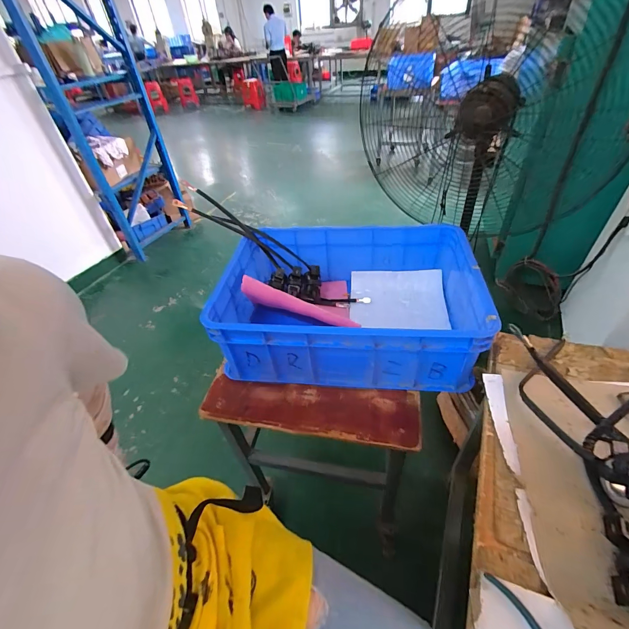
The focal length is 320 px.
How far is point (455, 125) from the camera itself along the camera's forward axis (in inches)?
41.77

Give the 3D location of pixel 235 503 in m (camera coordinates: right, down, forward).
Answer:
(-0.113, 0.271, 0.466)

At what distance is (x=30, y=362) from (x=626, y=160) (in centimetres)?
204.4

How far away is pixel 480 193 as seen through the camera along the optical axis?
1.213 metres

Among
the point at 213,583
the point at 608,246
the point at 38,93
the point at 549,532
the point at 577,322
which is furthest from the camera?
the point at 38,93

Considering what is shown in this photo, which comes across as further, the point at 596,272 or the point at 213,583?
the point at 596,272

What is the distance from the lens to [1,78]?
1746mm

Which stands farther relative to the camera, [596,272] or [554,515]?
[596,272]

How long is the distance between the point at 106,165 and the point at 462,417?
2.792 meters

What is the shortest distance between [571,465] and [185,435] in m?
1.457

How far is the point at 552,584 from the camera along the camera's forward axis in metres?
0.419

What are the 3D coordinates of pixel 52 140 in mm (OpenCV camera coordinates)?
(-1706, -1133, 2112)

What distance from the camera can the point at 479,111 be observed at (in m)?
1.001

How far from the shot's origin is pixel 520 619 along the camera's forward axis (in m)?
0.384

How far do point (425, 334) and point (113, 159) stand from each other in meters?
2.679

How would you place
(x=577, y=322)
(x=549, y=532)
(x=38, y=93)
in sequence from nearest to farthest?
(x=549, y=532)
(x=577, y=322)
(x=38, y=93)

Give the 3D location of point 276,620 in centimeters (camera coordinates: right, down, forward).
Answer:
(-4.6, 37.5, 39.7)

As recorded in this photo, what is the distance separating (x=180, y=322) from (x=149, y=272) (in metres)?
0.710

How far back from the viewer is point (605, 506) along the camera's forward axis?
478 mm

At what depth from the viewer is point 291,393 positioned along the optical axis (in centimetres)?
78.2

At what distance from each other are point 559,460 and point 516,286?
5.444 ft

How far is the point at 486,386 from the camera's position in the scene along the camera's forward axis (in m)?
0.646

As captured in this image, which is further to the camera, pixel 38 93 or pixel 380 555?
pixel 38 93
